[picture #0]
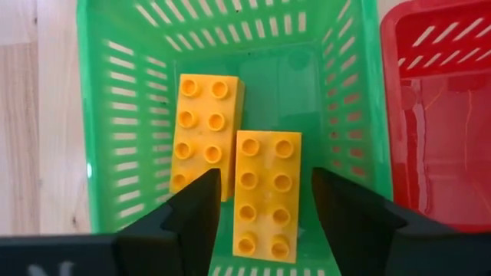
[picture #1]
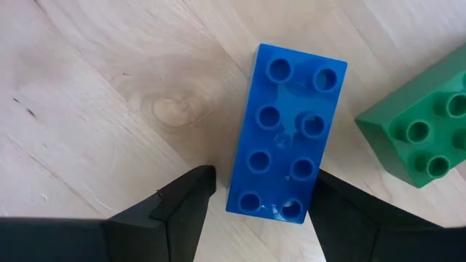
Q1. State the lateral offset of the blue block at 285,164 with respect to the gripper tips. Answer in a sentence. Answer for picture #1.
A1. Laterally, the blue block at 285,164 lies away from the gripper tips by 0.8 centimeters right.

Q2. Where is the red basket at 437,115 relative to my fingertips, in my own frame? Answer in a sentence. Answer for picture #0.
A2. Expressed in the hand's own frame, the displacement to the red basket at 437,115 is 8.7 centimeters right, 2.2 centimeters up and 2.4 centimeters forward.

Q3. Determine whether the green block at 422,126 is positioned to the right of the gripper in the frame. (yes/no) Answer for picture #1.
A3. yes

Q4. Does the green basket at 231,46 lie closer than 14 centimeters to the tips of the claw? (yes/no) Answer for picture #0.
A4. yes

